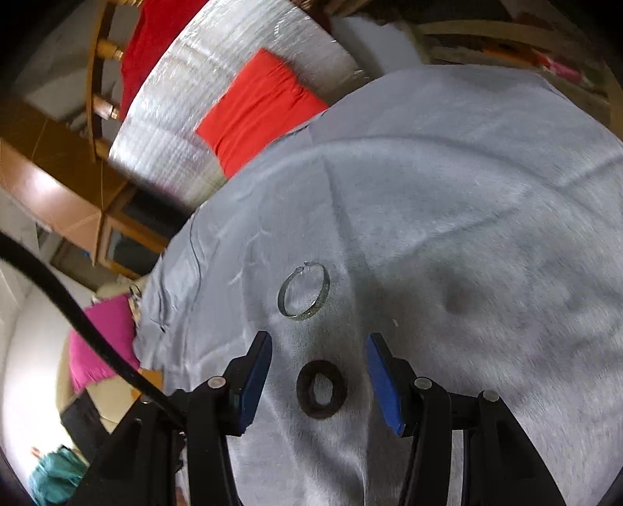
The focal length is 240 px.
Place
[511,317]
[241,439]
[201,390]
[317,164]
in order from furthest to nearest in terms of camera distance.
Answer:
[317,164]
[241,439]
[511,317]
[201,390]

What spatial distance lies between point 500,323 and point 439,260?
0.06m

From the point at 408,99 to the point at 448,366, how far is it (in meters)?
0.33

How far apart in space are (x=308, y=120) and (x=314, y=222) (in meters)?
0.39

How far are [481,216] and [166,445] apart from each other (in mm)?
210

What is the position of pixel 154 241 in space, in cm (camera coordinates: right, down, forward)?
(-70.2, -13.5, 86.7)

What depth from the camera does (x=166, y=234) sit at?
0.93 m

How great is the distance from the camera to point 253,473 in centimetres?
17.0

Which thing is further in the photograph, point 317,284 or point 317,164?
point 317,164

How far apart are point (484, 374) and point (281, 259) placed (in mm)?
242

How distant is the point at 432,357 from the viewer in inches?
4.99

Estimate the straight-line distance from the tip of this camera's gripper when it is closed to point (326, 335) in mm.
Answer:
65

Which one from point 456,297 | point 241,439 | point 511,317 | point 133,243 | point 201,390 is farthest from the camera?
point 133,243

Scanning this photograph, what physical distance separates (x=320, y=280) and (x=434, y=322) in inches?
4.52

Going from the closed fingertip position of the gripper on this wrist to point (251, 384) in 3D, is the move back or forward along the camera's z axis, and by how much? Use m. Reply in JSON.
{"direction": "back", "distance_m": 0.048}

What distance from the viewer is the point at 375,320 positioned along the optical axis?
16.8 centimetres

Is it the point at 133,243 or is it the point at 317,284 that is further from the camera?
the point at 133,243

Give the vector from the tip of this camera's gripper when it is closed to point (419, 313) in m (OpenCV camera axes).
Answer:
(0.068, -0.009, 0.017)

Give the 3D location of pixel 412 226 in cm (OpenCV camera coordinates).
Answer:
(7.8, -3.7, 17.7)

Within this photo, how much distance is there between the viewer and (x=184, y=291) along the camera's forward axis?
61.7 centimetres

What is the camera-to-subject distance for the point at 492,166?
138mm

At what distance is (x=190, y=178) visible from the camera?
88.4 cm

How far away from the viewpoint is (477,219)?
0.454 ft

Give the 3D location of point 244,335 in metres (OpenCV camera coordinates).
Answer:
(-0.086, 0.077, 0.275)

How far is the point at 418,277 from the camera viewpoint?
157 millimetres

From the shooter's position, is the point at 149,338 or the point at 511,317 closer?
the point at 511,317

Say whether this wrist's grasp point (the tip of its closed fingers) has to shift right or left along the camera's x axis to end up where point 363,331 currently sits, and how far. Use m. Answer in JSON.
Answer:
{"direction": "right", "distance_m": 0.035}
